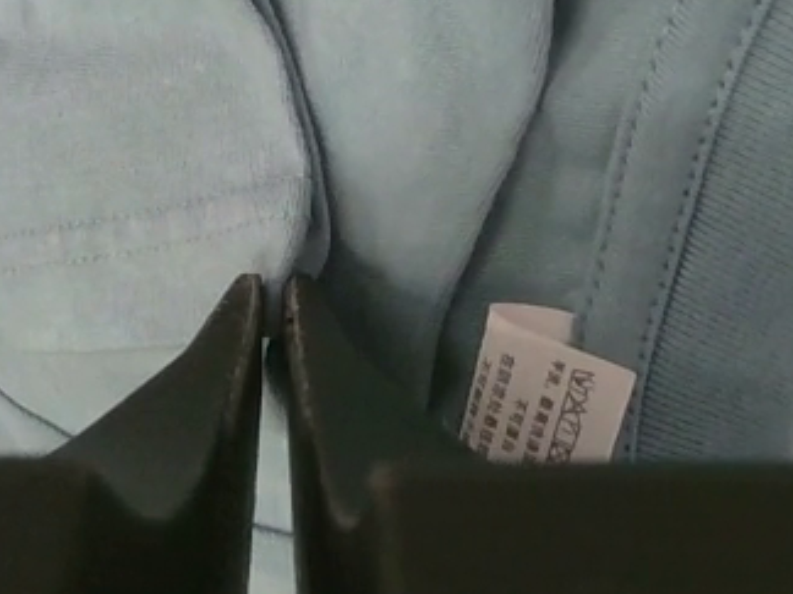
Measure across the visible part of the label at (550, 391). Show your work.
Physical size ≈ 1.9 cm
Edges: (477, 373), (624, 410)
Apparent size = √((624 - 477)² + (410 - 373)²) = 152 px
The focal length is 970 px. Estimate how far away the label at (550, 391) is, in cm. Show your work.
Depth = focal length · physical size / apparent size = 970 · 1.9 / 152 = 12.1 cm
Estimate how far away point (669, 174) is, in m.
0.12
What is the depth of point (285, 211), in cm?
14.9
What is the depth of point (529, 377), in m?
0.12
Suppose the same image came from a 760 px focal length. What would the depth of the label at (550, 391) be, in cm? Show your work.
Depth = focal length · physical size / apparent size = 760 · 1.9 / 152 = 9.5 cm
